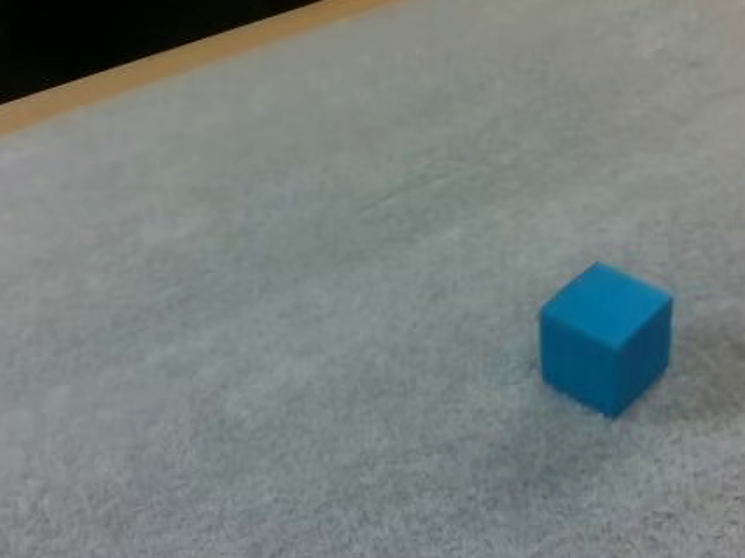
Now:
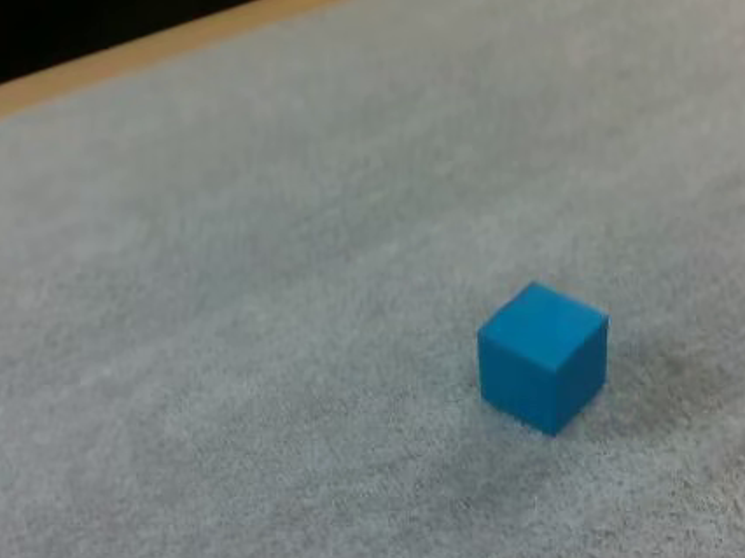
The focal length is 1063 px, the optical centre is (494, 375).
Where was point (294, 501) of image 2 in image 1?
[351, 478]
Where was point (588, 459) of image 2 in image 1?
[650, 441]
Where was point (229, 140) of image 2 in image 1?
[296, 131]
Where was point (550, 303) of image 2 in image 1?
[612, 282]
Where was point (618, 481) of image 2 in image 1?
[680, 464]
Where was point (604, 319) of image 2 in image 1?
[669, 300]
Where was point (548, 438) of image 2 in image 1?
[609, 420]
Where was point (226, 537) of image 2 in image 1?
[283, 513]
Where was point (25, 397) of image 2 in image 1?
[91, 375]
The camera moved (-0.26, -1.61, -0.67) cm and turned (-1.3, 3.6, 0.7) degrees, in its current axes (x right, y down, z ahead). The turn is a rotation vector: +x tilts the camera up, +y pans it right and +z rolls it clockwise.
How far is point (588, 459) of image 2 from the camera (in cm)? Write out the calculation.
Match in image 1: (650, 441)
Lens distortion: small
Corrected for the turn = (650, 441) rotated by (1.3, -3.6, -0.7) degrees = (583, 415)
Shift in y = 415 − 459 = -44 px
Pixels from centre = 415 − 375 = 40 px
Depth = (focal length × move down − pixels from centre × move ahead) ÷ shift = (1063 × (-1.61) − 40 × (-0.67)) ÷ (-44) = (-1711.43 − (-26.8)) ÷ (-44) = -1684.63 ÷ (-44) = 38.3 cm
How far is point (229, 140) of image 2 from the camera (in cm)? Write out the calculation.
Match in image 1: (296, 131)
Lens distortion: small
Corrected for the turn = (296, 131) rotated by (1.3, -3.6, -0.7) degrees = (221, 105)
Shift in y = 105 − 140 = -35 px
Pixels from centre = 105 − 375 = -270 px
Depth = (focal length × move down − pixels from centre × move ahead) ÷ shift = (1063 × (-1.61) − (-270) × (-0.67)) ÷ (-35) = (-1711.43 − 180.9) ÷ (-35) = -1892.33 ÷ (-35) = 54.1 cm
